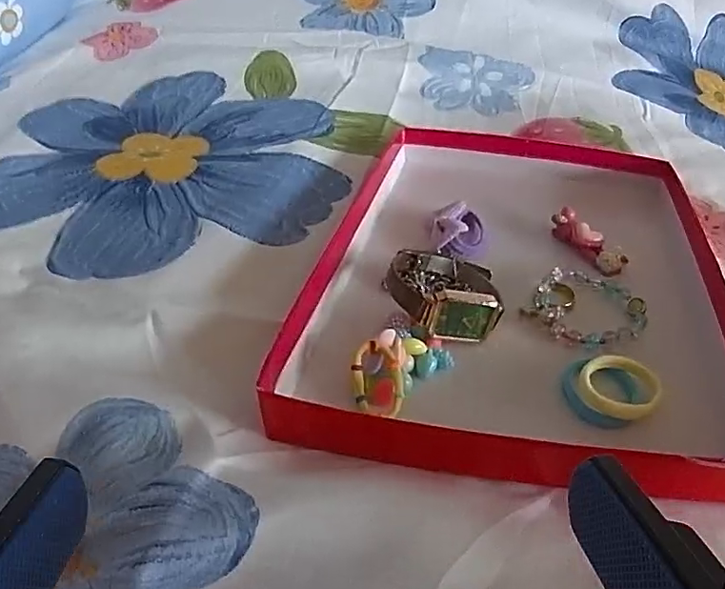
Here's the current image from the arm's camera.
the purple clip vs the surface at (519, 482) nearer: the surface at (519, 482)
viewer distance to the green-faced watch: 26.9 cm
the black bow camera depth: not in view
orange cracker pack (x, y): not in the image
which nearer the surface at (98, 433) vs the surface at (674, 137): the surface at (98, 433)
